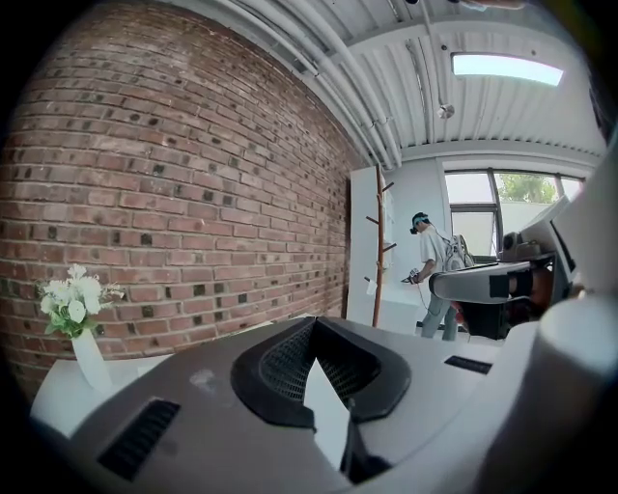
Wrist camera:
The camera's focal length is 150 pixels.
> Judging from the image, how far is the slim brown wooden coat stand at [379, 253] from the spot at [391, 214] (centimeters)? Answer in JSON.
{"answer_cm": 113.6}
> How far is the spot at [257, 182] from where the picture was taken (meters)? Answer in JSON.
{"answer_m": 0.626}
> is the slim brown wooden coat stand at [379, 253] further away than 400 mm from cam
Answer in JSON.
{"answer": true}
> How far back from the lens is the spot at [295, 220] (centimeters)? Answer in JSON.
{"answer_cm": 82.9}
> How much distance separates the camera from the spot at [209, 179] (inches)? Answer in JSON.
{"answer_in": 18.0}
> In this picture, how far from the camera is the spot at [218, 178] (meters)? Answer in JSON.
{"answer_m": 0.486}
